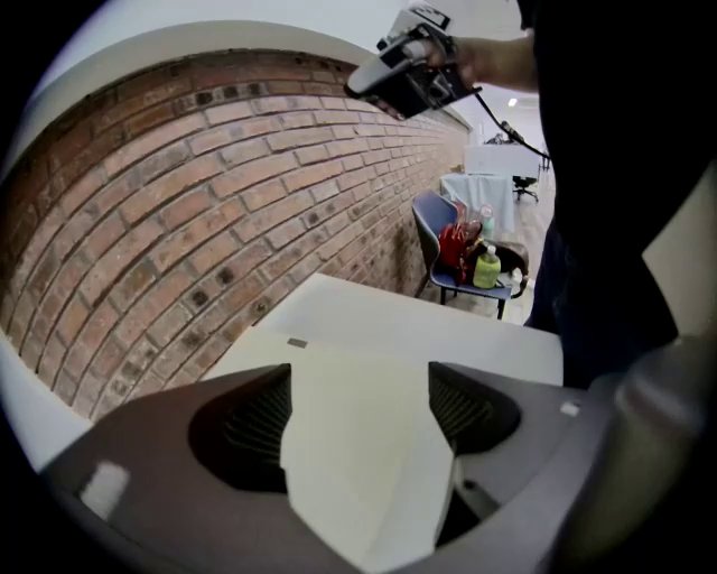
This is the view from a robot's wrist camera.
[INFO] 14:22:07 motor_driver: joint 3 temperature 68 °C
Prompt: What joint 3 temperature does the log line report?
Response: 68 °C

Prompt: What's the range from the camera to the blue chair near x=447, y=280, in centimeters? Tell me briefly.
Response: 75.5 centimetres, roughly.

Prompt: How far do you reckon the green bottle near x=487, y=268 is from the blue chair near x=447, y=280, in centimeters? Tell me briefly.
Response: Around 19.8 centimetres.

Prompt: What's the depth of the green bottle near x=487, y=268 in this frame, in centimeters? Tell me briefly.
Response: Estimated at 59.5 centimetres.

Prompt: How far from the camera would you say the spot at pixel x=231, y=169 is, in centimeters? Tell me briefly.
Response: I'd estimate 28.3 centimetres.

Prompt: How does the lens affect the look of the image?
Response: Fisheye distortion with dark corners

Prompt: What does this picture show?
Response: A wide-angle view past two dark gripper fingers shows a white surface beside a brick wall, a person in dark clothes holding a device, and a blue chair with bottles and a red item on it.

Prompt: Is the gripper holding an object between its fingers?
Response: No, there is nothing held between the gripper's fingers.

